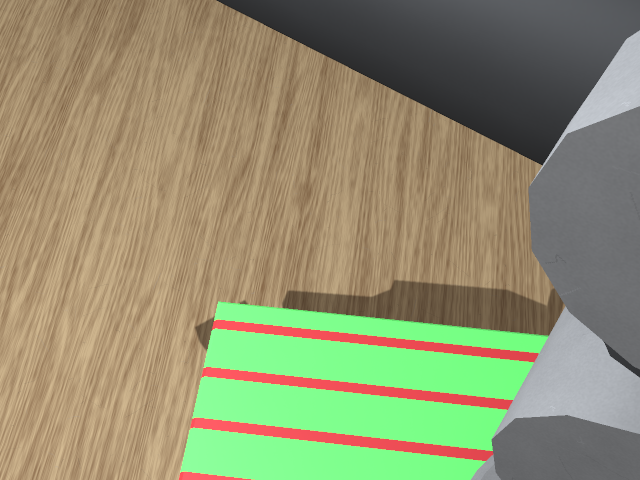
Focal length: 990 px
The nearer to the camera, of pixel 629,411 and pixel 583,267, is pixel 583,267.
Between pixel 45,34 and pixel 456,246, the one that lies farther from the camera is pixel 45,34.
Pixel 343,72 is at a depth of 1.56 metres.
Measured from the camera, pixel 382,117 is 1.51 metres away.
The actual distance between pixel 583,267 and pixel 474,207 is close to 1.21 metres.
